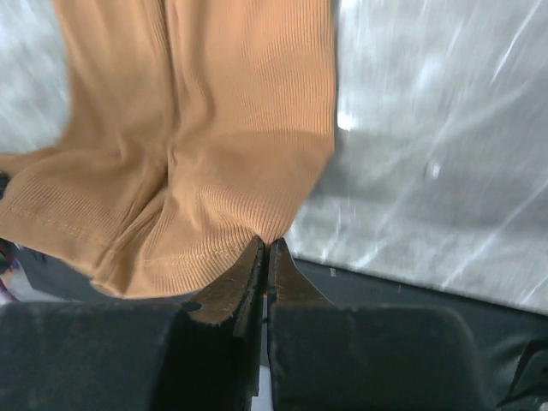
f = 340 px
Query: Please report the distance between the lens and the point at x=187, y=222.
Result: about 17 centimeters
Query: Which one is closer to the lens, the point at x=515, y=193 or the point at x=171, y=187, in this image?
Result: the point at x=515, y=193
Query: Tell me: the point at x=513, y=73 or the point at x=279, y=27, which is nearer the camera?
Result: the point at x=513, y=73
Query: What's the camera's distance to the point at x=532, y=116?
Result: about 15 centimeters
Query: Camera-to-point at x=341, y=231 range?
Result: about 21 centimeters
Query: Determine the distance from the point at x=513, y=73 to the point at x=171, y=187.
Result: about 19 centimeters
